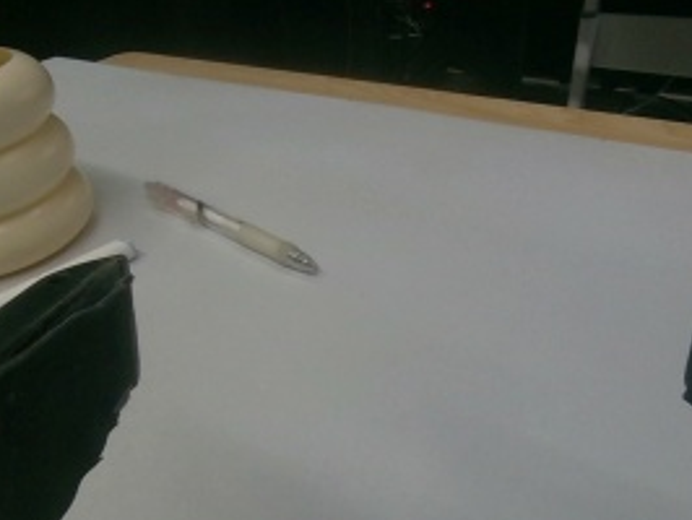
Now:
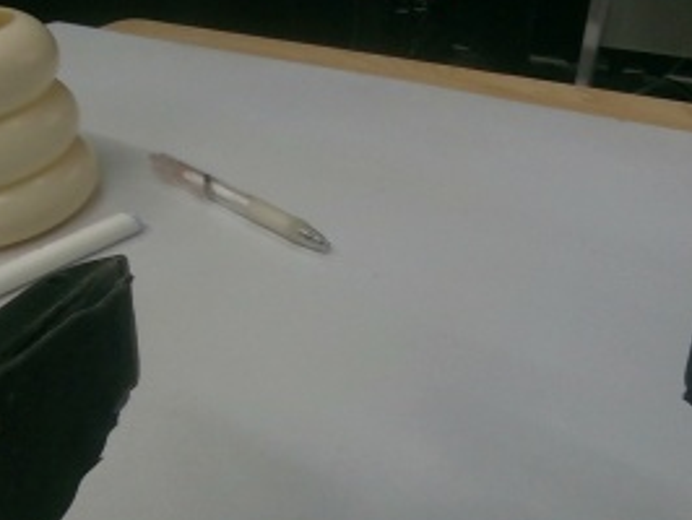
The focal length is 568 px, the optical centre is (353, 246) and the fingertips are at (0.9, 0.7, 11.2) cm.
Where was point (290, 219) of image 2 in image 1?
[278, 242]
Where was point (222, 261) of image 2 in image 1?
[214, 284]
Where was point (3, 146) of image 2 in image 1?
[0, 179]
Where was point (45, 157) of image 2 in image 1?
[41, 188]
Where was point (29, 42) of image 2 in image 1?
[26, 80]
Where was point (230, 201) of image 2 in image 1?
[222, 227]
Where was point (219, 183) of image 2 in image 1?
[211, 209]
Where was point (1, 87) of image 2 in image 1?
out of view
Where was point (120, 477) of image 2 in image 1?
[119, 491]
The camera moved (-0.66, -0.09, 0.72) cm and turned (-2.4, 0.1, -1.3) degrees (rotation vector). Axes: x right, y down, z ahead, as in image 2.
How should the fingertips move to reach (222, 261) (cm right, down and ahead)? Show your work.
Match in image 1: (214, 284)
Lens distortion: small
With the camera's turn undone = (214, 284) rotated by (2.4, -0.1, 1.3) degrees = (213, 257)
Parallax in x = 213 - 222 = -9 px, too small to triangulate
Estimated depth: about 27.3 cm
Right of the camera = (x - centre x) * depth / focal length = (222 - 353) * 27.3 / 568 = -6.3 cm
Down from the camera = (y - centre y) * depth / focal length = (261 - 246) * 27.3 / 568 = 0.7 cm
Offset = (right, down, depth) - fingertips = (-6.3, 0.7, 27.3) - (0.9, 0.7, 11.2) = (-7.2, 0.0, 16.1) cm
Between the fingers? no
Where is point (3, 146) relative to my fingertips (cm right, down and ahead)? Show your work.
Match in image 1: (0, 179)
Lens distortion: small
With the camera's turn undone = (0, 179) rotated by (2.4, -0.1, 1.3) degrees = (-2, 147)
Parallax in x = -2 - 3 = -5 px, too small to triangulate
Estimated depth: about 26.1 cm
Right of the camera = (x - centre x) * depth / focal length = (3 - 353) * 26.1 / 568 = -16.1 cm
Down from the camera = (y - centre y) * depth / focal length = (146 - 246) * 26.1 / 568 = -4.6 cm
Offset = (right, down, depth) - fingertips = (-16.1, -4.6, 26.1) - (0.9, 0.7, 11.2) = (-17.0, -5.3, 14.9) cm
Between the fingers? no
